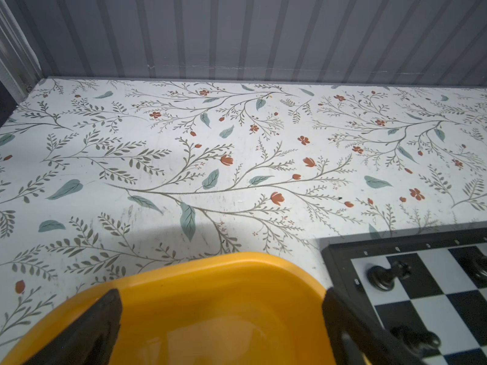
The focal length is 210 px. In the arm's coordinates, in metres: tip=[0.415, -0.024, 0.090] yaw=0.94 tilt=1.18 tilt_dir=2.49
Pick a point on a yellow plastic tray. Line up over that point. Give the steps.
Yellow plastic tray: pixel (232, 308)
Where the gripper would land: (215, 326)
Error right in the image ≈ 0.014 m
Error up in the image ≈ 0.010 m
Image right, in the arm's axes = (cos(yaw), sin(yaw)) = (cos(0.94), sin(0.94)) = (0.590, 0.808)
Image up, in the arm's axes = (-sin(yaw), cos(yaw)) = (-0.808, 0.590)
Move = error right × image right + error up × image up = 0.014 × (0.590, 0.808) + 0.010 × (-0.808, 0.590) = (0.000, 0.017) m
Goal = tip + move = (0.415, -0.024) + (0.000, 0.017) = (0.415, -0.007) m
Distance to move = √(0.000² + 0.017²) = 0.017 m
Lined up before moving (within 0.02 m)? 0.017 < 0.02, so yes
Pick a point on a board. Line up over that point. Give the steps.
Board: pixel (454, 304)
Where the gripper would land: (215, 326)
Error right in the image ≈ 0.185 m
Error up in the image ≈ 0.010 m
Image right, in the arm's axes = (cos(yaw), sin(yaw)) = (cos(0.94), sin(0.94)) = (0.590, 0.808)
Image up, in the arm's axes = (-sin(yaw), cos(yaw)) = (-0.808, 0.590)
Move = error right × image right + error up × image up = 0.185 × (0.590, 0.808) + 0.010 × (-0.808, 0.590) = (0.101, 0.155) m
Goal = tip + move = (0.415, -0.024) + (0.101, 0.155) = (0.516, 0.131) m
Distance to move = √(0.101² + 0.155²) = 0.185 m
Lined up before moving (within 0.02 m)? 0.185 ≥ 0.02, so no
